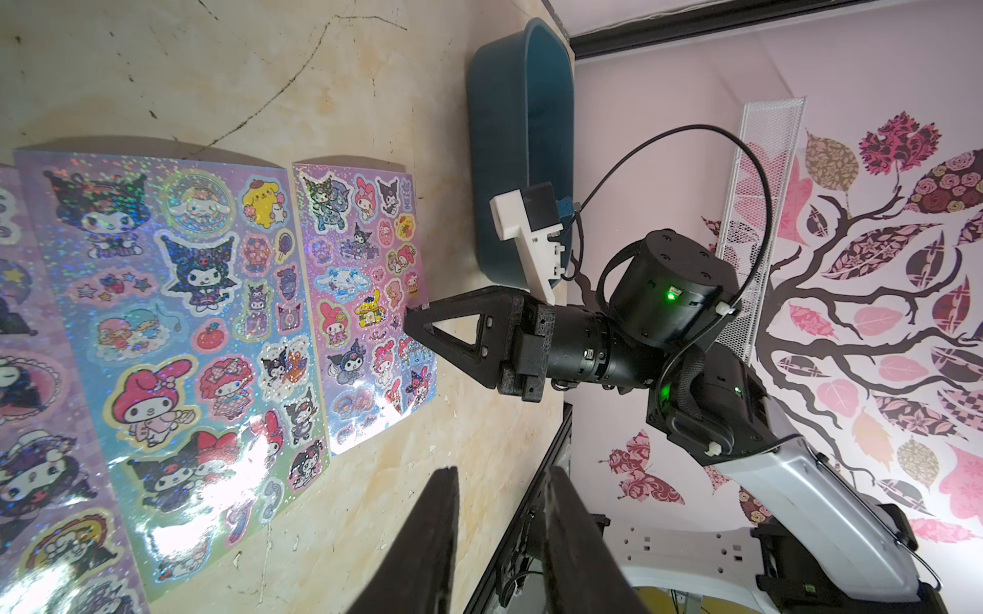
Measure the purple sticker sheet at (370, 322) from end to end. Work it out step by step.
Actual size ≈ 17.2 cm
Opposite edges: (352, 168), (384, 428)
Size in the image = √((384 - 352)² + (428 - 168)²) = 262 px
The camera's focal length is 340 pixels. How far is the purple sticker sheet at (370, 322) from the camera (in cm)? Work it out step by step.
Depth = focal length · actual size / size in the image = 340 · 17.2 / 262 = 22.3 cm
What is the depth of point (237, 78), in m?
0.155
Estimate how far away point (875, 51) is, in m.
0.521
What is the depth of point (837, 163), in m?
0.562
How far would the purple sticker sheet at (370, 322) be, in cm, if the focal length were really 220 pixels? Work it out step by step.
Depth = focal length · actual size / size in the image = 220 · 17.2 / 262 = 14.4 cm
